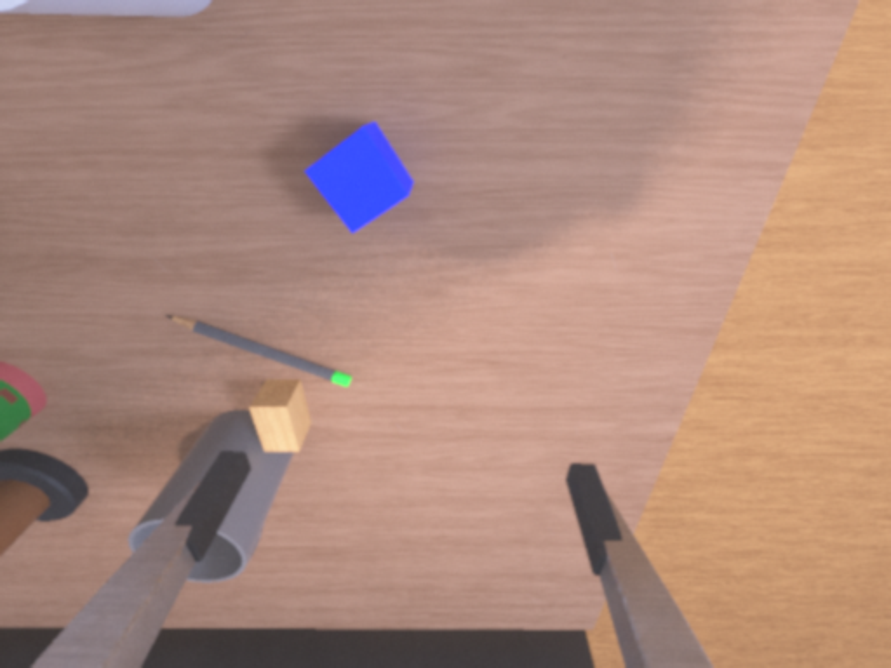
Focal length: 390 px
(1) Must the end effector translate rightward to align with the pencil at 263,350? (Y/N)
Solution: N
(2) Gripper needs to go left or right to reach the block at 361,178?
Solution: left
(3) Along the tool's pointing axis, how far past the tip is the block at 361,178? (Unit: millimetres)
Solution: 149 mm
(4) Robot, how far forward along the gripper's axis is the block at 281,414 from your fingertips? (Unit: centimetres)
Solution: 15.4 cm
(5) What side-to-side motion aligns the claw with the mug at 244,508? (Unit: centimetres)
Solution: 14.0 cm to the left
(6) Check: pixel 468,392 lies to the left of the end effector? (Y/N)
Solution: N
